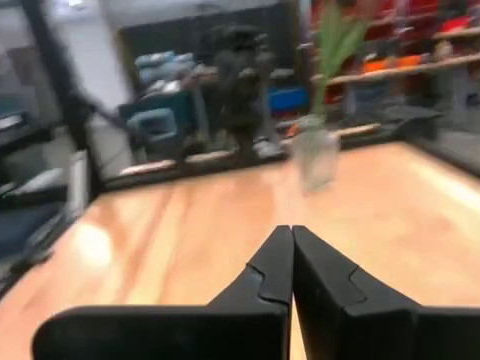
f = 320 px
[request] Does the vase have a width larger than 200 millimetres? Write 1 for yes and 0 for no.
[reply] 0
[request] Whats the length of the vase
Report lengths in mm.
[reply] 135 millimetres.
